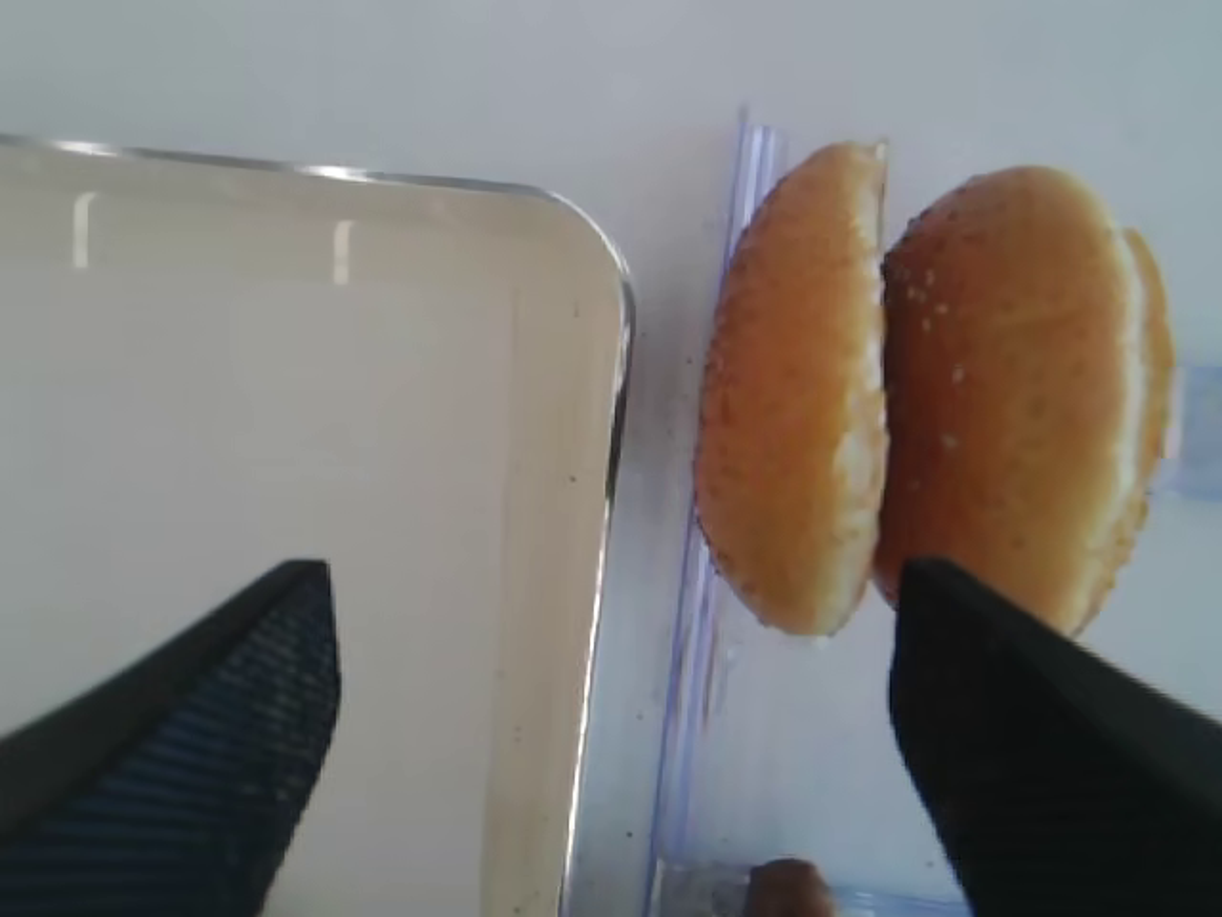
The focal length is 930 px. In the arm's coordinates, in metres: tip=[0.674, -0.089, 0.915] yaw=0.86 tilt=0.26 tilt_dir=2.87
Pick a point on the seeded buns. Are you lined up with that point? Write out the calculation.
Seeded buns: pixel (898, 392)
Going straight down, the gripper lands at: (663, 460)
Error right in the image: about 0.045 m
Error up in the image: about 0.026 m
Image right, in the arm's axes = (cos(yaw), sin(yaw)) = (cos(0.86), sin(0.86)) = (0.652, 0.758)
Image up, in the arm's axes = (-sin(yaw), cos(yaw)) = (-0.758, 0.652)
Move = error right * image right + error up * image up = 0.045 * (0.652, 0.758) + 0.026 * (-0.758, 0.652) = (0.010, 0.051) m
Target = tip + move = (0.674, -0.089) + (0.010, 0.051) = (0.684, -0.038) m
Distance to move = sqrt(0.010^2 + 0.051^2) = 0.052 m
Lined up (within 0.02 m)? 0.052 >= 0.02, so no
